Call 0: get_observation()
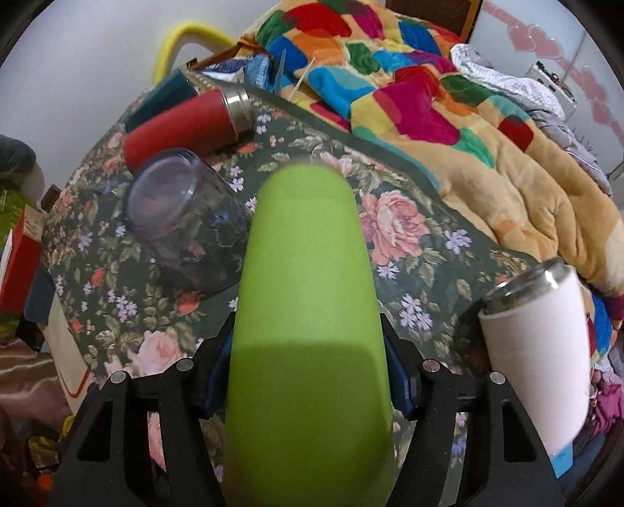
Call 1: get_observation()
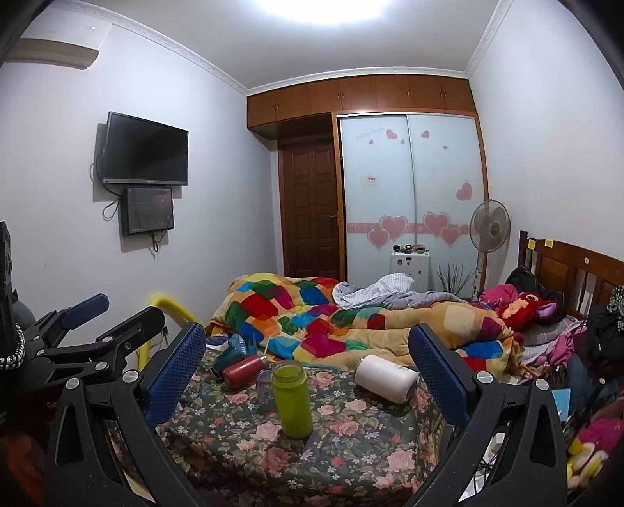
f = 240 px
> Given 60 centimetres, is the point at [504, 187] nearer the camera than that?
no
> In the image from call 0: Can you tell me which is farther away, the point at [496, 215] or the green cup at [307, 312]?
Of the point at [496, 215] and the green cup at [307, 312], the more distant from the viewpoint is the point at [496, 215].
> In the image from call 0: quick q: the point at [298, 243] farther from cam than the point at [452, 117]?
no
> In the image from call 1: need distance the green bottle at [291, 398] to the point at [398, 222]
The straight-line distance between the green bottle at [291, 398] and the point at [398, 222] is 215.9 centimetres.
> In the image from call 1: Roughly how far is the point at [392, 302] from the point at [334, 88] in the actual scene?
The segment joining the point at [392, 302] and the point at [334, 88] has a length of 225.7 centimetres.
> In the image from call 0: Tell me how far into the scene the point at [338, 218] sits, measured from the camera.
From where the picture was taken, the point at [338, 218] is about 10.5 centimetres away.
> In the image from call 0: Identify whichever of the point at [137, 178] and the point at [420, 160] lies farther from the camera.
Between the point at [137, 178] and the point at [420, 160], the one lying at greater depth is the point at [420, 160].
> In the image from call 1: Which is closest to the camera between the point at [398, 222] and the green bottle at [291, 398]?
Between the green bottle at [291, 398] and the point at [398, 222], the nearer to the camera turns out to be the green bottle at [291, 398].
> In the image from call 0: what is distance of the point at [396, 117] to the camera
The point at [396, 117] has a depth from the camera of 31.2 centimetres.
